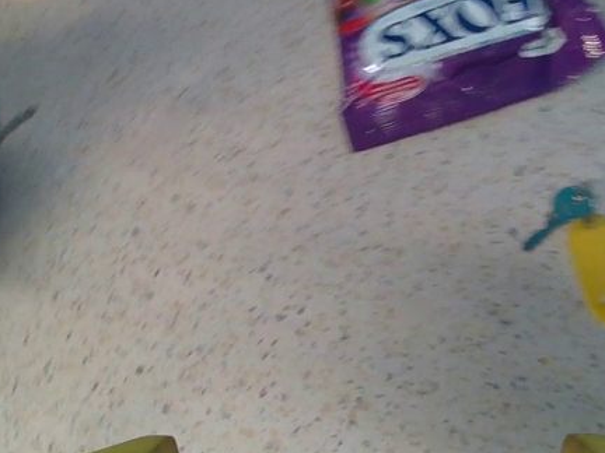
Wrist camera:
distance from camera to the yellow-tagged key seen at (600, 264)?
213mm.
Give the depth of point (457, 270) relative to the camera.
235mm.
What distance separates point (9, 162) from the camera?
349mm.
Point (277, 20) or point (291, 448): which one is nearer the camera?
Point (291, 448).
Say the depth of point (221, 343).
253mm.
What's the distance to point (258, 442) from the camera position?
227mm.
